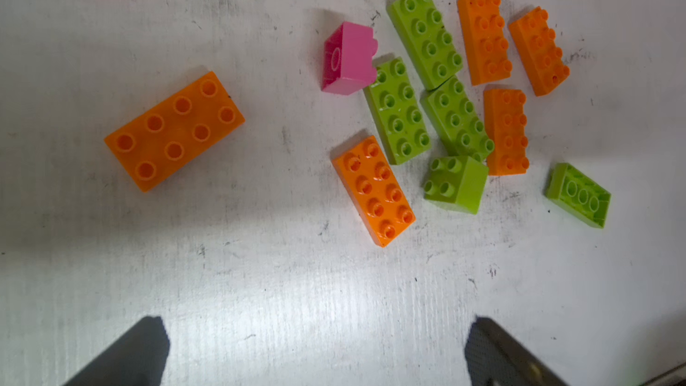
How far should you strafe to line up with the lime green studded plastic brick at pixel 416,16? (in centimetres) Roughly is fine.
right: 7
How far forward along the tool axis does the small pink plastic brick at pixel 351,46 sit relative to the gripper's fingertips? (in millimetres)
121
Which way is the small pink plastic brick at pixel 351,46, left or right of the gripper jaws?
right
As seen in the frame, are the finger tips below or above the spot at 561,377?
above
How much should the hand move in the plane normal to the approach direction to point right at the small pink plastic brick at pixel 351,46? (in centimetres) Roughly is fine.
right: 2, up: 6
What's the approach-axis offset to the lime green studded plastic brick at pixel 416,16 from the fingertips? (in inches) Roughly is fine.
7
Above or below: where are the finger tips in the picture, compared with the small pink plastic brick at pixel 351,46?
below
